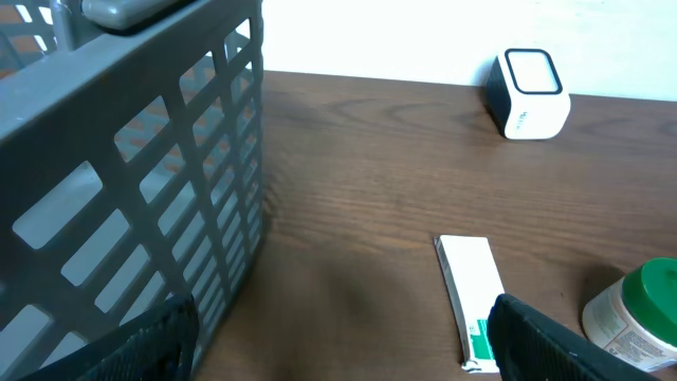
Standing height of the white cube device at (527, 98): 8.6 cm
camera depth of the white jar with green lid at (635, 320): 25.9 cm
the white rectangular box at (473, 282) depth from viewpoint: 31.6 cm
